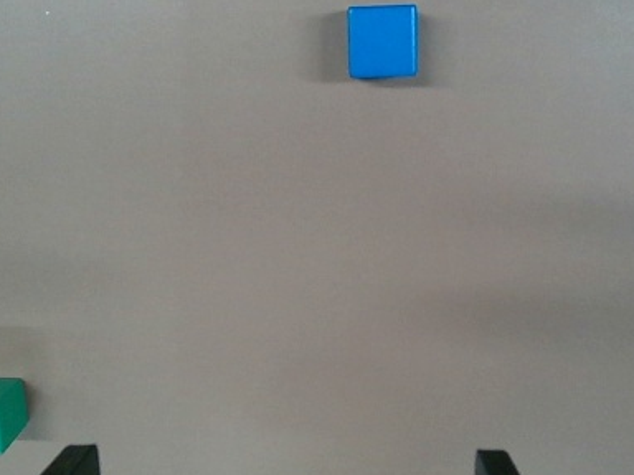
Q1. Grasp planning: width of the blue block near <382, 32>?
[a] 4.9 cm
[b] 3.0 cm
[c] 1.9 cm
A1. a

